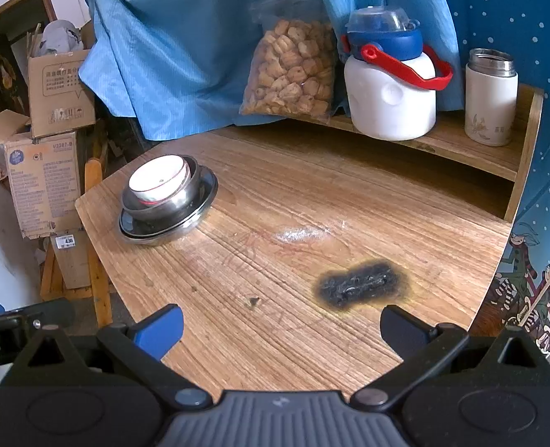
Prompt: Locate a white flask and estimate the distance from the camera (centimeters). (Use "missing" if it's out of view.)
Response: column 490, row 97, 25.7 cm

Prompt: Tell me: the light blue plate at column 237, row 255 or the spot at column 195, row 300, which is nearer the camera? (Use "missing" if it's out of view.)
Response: missing

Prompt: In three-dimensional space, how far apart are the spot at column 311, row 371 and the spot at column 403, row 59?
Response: 32.2 cm

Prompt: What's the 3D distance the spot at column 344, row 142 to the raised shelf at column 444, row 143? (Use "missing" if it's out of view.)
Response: 20.3 cm

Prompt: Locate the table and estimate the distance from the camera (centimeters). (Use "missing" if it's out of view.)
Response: column 277, row 343, 26.0 cm

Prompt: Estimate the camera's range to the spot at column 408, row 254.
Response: 29.9 cm

